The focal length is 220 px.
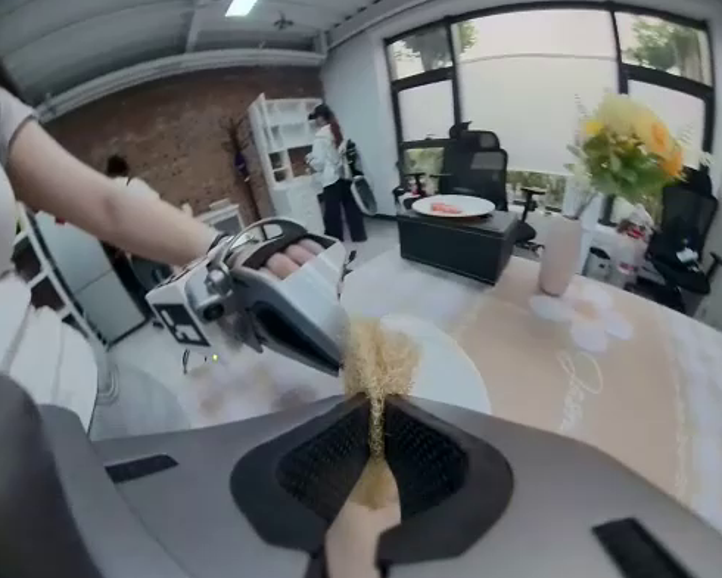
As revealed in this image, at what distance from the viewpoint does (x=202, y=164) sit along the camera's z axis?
2062 mm

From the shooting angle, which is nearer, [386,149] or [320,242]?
[320,242]

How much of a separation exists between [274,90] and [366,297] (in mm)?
3366

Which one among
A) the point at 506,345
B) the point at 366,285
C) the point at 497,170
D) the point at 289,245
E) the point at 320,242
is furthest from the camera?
the point at 497,170

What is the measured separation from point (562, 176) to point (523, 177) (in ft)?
1.283

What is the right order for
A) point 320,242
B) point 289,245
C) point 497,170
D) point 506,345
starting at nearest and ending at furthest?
point 289,245 < point 320,242 < point 506,345 < point 497,170

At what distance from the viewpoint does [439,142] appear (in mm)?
2257

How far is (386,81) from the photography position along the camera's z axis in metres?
2.196

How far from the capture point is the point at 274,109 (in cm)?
229.5

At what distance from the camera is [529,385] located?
0.189 m

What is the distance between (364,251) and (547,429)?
7.488 ft

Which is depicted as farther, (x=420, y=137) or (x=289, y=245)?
(x=420, y=137)

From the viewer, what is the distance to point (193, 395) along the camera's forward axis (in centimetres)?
24.2

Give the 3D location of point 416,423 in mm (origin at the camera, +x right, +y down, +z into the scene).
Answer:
(21, 54, 80)

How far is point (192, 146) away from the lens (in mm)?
1921

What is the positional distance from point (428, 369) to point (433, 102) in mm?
3007

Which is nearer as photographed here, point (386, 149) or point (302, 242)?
point (302, 242)

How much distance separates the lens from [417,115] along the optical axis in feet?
7.431

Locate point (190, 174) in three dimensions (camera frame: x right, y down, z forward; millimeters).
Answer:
(-1931, -1258, 2018)

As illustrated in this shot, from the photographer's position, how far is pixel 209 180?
2.174 meters

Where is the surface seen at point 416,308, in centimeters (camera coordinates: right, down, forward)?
(8.2, 3.0, 32.4)

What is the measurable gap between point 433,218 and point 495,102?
8.193 feet

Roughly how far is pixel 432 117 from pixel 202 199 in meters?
2.850
